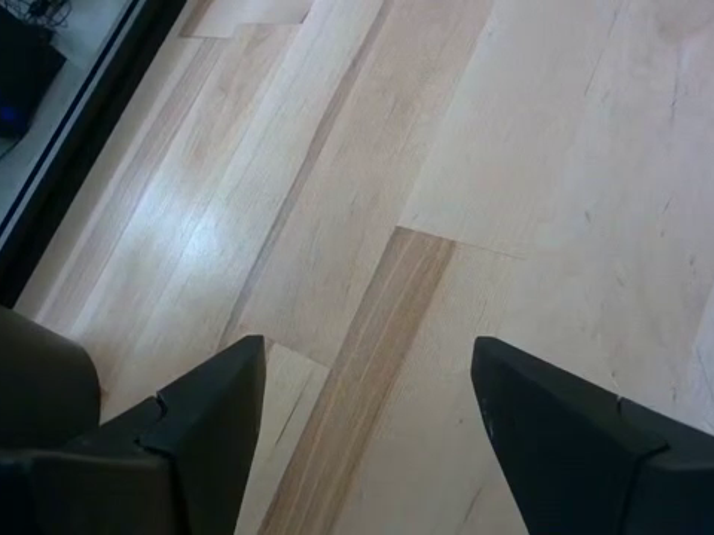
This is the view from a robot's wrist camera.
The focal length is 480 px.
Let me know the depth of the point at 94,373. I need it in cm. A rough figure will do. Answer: 20 cm.
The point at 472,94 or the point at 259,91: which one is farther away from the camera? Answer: The point at 259,91.
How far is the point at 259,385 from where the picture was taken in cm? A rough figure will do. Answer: 10 cm.
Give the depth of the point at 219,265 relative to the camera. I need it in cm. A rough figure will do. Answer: 19 cm.
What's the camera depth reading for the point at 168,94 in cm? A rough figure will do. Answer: 25 cm.
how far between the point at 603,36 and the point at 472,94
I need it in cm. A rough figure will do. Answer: 4 cm.
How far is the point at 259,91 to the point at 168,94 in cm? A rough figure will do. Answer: 6 cm.
